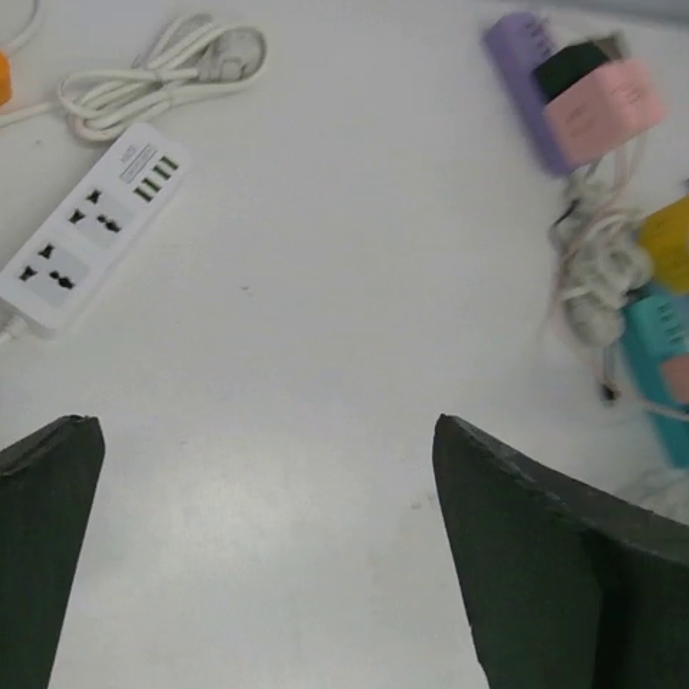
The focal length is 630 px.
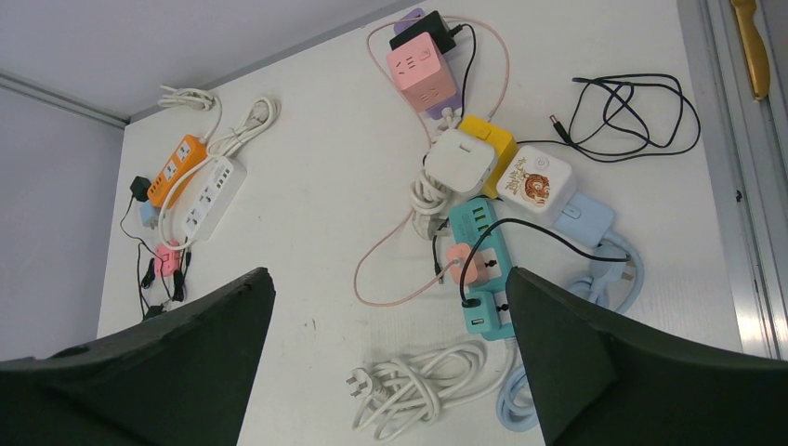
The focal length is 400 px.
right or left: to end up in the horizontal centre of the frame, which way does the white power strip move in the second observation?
Right

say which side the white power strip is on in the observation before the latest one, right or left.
Left

